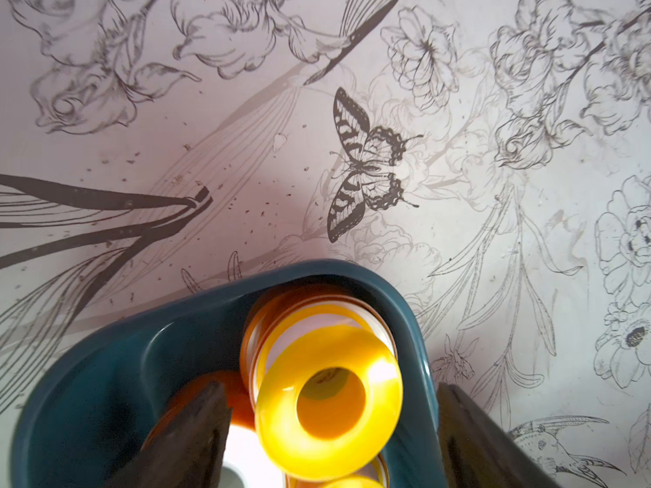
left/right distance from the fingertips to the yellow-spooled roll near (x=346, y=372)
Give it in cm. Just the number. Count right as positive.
0.5
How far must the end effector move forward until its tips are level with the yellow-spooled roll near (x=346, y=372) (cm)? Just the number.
1.9
